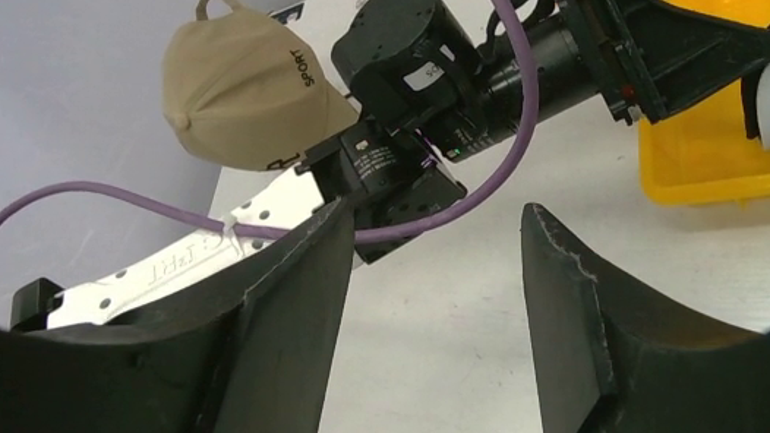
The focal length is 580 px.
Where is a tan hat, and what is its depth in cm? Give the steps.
Position in the image: (233, 92)
Opposite edges: (176, 135), (304, 40)
Size in the image = √((304 − 176)² + (135 − 40)²) = 159 px
True size ≈ 16.7 cm
Depth = focal length × true size / size in the image = 580 × 16.7 / 159 = 60.9 cm
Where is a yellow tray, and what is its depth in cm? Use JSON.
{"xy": [723, 158], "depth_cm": 46.5}
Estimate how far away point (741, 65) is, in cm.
31.9
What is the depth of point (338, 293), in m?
0.133
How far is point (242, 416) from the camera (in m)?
0.075
